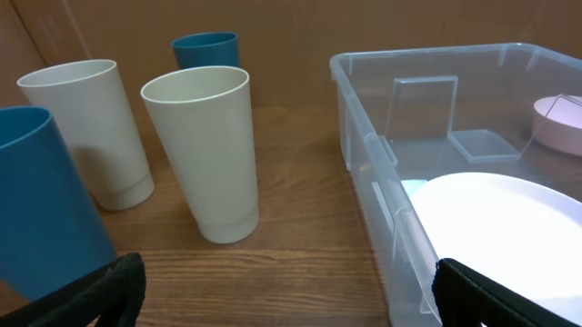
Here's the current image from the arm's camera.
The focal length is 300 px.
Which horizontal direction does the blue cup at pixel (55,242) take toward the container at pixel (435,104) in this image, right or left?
right

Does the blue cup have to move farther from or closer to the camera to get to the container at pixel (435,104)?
farther

